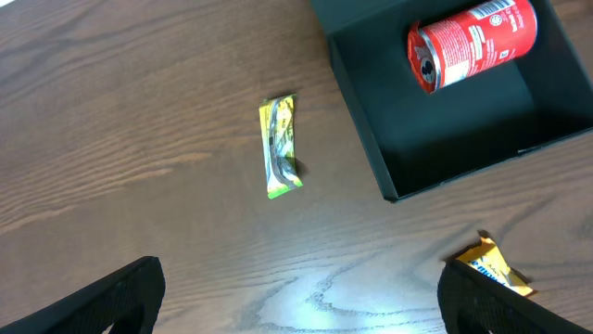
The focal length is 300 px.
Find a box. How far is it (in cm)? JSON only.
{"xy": [435, 135], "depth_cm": 35.2}
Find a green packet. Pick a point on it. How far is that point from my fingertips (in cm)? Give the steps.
Where the fingertips would meet: at (295, 273), depth ≈ 9.5 cm
Green packet: at (276, 109), depth ≈ 35.6 cm
Forward = object depth - fingertip depth = 35.6 - 9.5 = 26.1 cm
Right of the fingertips ≈ -2.5 cm
Down from the fingertips ≈ -10.1 cm
Distance = sqrt(forward^2 + right^2 + down^2) = sqrt(26.1^2 + (-2.5)^2 + (-10.1)^2) = 28.1 cm
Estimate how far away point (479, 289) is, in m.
0.074
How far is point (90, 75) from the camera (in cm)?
44.2
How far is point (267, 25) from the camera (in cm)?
40.0
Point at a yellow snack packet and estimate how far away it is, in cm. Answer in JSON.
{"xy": [483, 258], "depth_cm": 31.6}
